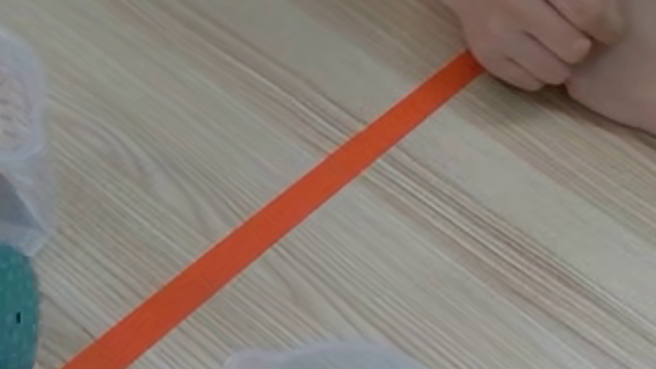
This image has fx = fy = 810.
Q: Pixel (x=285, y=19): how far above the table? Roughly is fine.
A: around 0 centimetres
